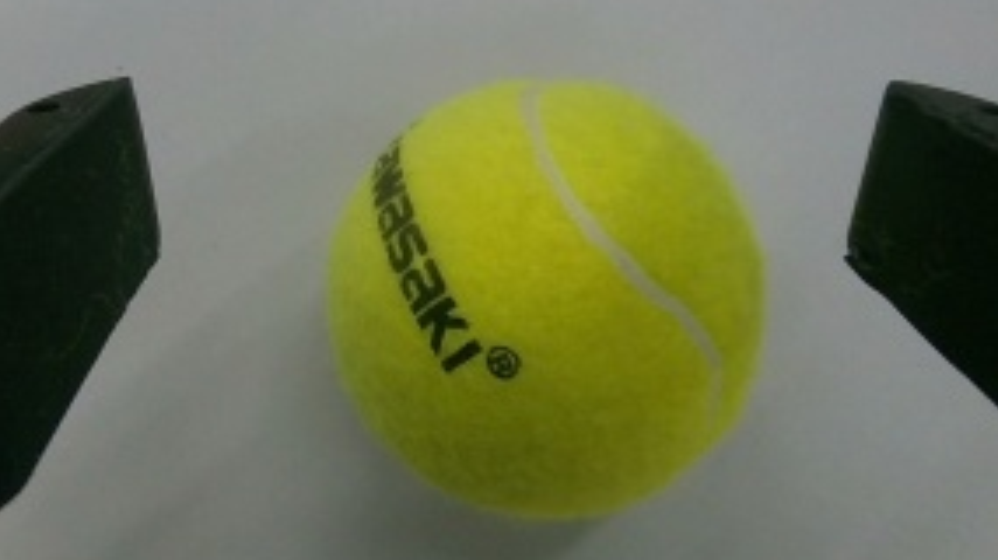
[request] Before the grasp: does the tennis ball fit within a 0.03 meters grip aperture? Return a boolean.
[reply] false
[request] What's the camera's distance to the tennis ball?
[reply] 0.088 meters
